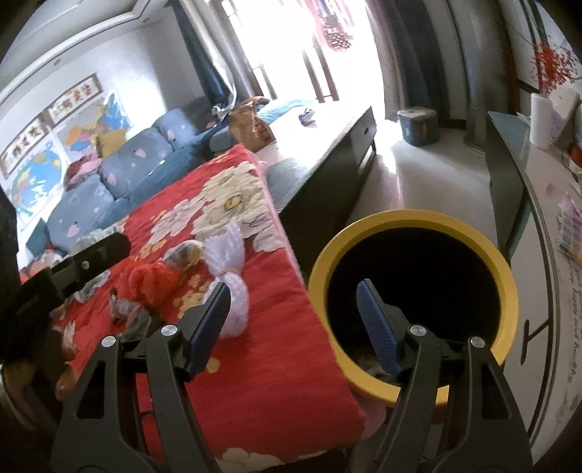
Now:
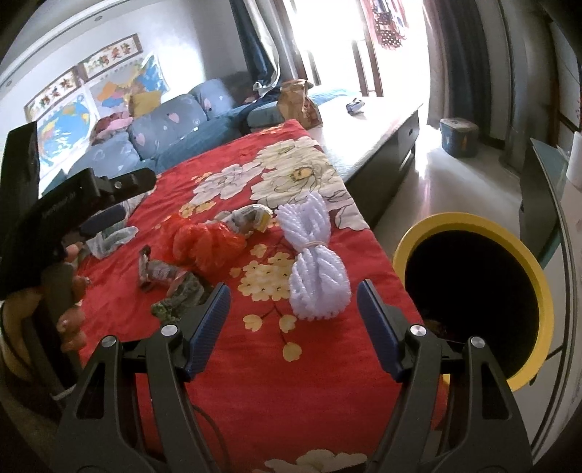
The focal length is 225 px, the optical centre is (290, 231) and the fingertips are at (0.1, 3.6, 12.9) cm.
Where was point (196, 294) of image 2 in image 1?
[146, 323]
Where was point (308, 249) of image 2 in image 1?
[219, 277]
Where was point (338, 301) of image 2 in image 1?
[240, 321]
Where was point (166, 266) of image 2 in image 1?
[127, 303]
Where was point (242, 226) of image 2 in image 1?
[179, 261]
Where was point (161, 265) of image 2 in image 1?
[124, 303]
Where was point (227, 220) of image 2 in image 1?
[166, 258]
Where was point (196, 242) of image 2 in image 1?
[143, 280]
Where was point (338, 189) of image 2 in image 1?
[260, 212]
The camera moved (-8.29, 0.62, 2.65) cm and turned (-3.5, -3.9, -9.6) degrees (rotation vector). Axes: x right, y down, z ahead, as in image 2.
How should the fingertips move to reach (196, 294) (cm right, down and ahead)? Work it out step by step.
Same point in image 1: (146, 323)
Lens distortion: too large to triangulate
Depth by eye ≈ 21.4 cm
Right of the camera ≈ -9.9 cm
Down from the camera ≈ 6.6 cm
Offset = (right, down, depth) - fingertips = (-9.9, 6.6, 21.4) - (0.1, 3.6, 12.9) = (-10.0, 3.0, 8.5) cm
If I closed now, would that point be between the fingertips? no
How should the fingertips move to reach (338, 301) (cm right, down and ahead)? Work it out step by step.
Same point in image 1: (240, 321)
Lens distortion: too large to triangulate
Depth by eye ≈ 15.9 cm
Right of the camera ≈ 3.6 cm
Down from the camera ≈ 5.2 cm
Offset = (right, down, depth) - fingertips = (3.6, 5.2, 15.9) - (0.1, 3.6, 12.9) = (3.5, 1.6, 3.0) cm
If I closed now, would that point be between the fingertips? no
